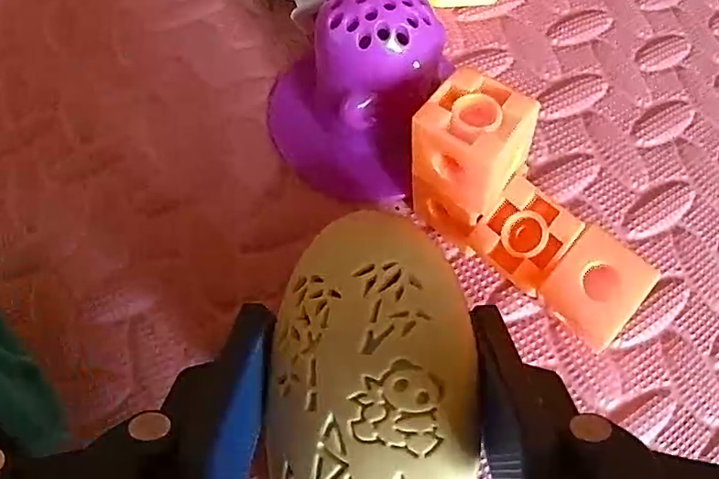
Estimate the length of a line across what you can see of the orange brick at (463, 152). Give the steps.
Physical size: about 2.9 cm
Endpoints: (442, 201), (495, 81)
Size in pixels = sqrt((495 - 442)^2 + (201 - 81)^2) = 131 px
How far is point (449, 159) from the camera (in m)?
0.116
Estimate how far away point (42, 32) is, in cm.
17.7
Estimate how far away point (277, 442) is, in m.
0.098
